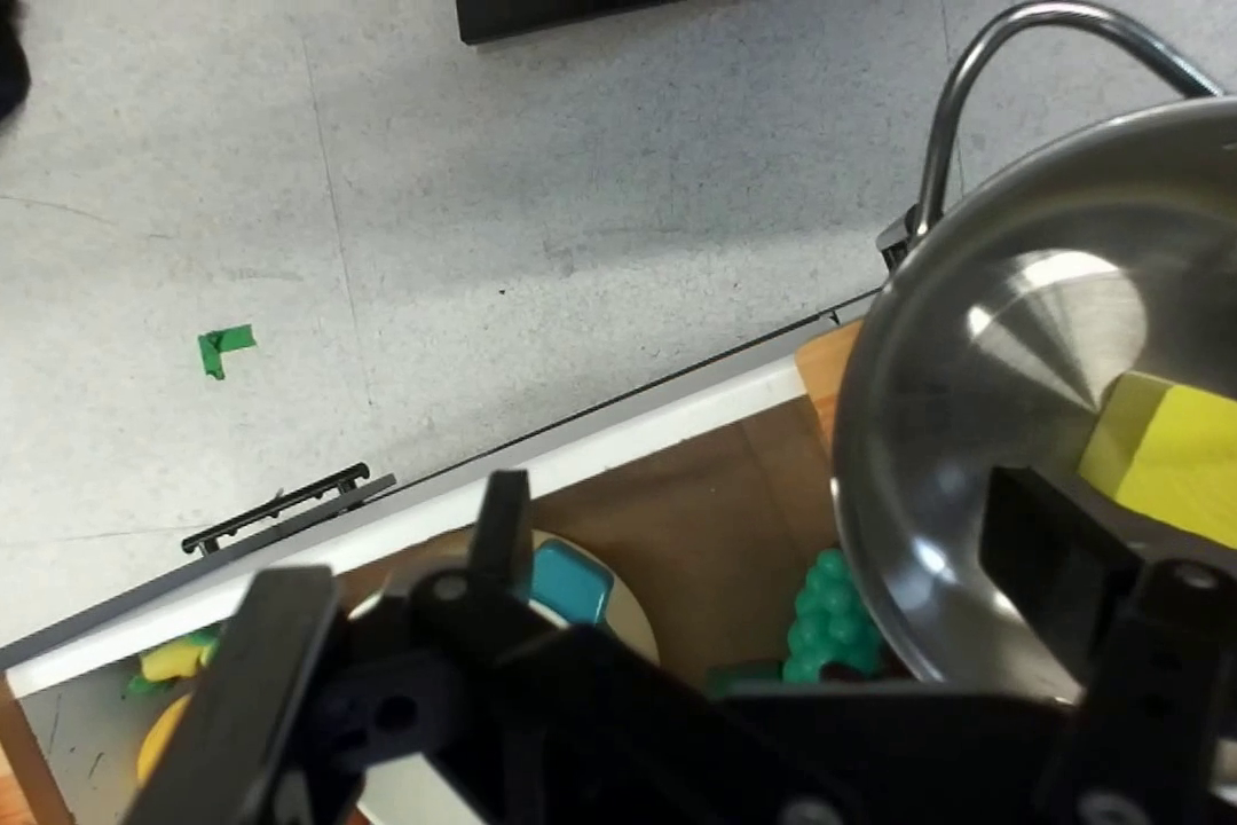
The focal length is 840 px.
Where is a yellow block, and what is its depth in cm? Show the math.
Position in the image: (1205, 458)
Edges: (1170, 526), (1217, 393)
Span in the image = √((1217 - 1170)² + (526 - 393)²) = 141 px
Real span ≈ 3.4 cm
Depth = focal length · real span / span in the image = 840 · 3.4 / 141 = 20.3 cm
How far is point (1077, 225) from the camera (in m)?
0.20
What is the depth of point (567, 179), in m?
0.84
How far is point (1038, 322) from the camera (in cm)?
21.4
